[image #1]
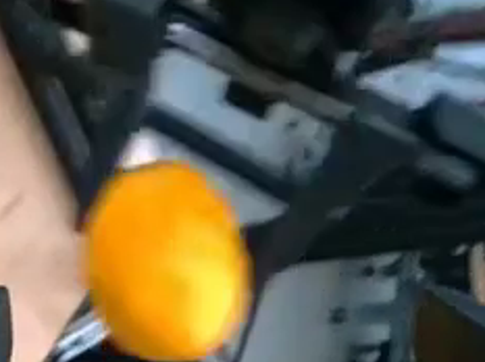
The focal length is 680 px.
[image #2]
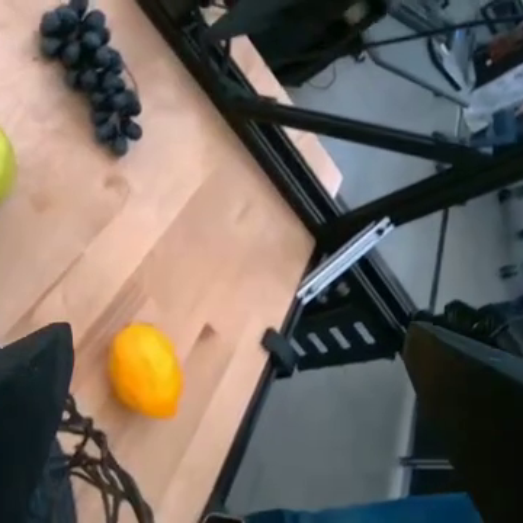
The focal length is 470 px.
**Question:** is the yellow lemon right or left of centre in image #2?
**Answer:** left

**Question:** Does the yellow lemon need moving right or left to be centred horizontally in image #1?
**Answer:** right

